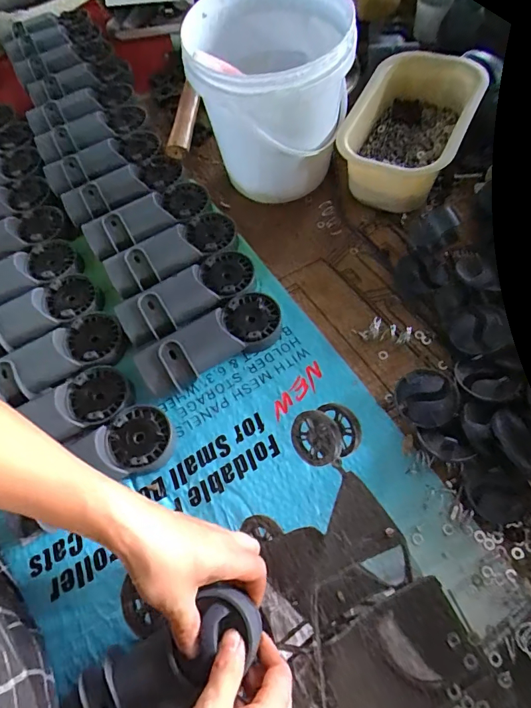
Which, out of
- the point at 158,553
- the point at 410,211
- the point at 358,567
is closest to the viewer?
the point at 158,553

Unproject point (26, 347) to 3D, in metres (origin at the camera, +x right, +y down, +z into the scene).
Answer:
(-0.266, -0.007, 0.461)

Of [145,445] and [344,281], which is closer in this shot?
[145,445]

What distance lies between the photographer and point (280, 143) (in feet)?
1.485

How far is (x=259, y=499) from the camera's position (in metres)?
0.397

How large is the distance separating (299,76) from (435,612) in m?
0.496

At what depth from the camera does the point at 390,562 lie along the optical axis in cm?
36.5

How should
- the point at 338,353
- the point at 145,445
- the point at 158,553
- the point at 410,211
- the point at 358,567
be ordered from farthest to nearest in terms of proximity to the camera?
the point at 410,211 > the point at 338,353 > the point at 145,445 > the point at 358,567 > the point at 158,553

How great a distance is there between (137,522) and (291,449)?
0.173 m

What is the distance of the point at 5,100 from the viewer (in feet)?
2.259

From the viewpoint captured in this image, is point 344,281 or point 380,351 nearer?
point 380,351

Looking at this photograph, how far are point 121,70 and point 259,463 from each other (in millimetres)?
702

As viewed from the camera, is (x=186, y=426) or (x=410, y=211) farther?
(x=410, y=211)

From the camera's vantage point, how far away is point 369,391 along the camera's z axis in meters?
0.436

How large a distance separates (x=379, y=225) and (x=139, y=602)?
1.601 feet

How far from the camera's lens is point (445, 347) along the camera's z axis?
0.439 m

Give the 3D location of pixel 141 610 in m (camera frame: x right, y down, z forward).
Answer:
(-0.112, 0.230, 0.372)

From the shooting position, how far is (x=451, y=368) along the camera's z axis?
0.426m

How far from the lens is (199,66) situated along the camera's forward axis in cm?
41.6

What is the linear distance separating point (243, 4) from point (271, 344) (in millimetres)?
385

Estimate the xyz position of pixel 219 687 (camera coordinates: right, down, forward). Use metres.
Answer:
(-0.031, 0.222, 0.276)

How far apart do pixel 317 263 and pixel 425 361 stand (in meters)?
0.174

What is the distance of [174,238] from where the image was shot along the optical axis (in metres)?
0.510
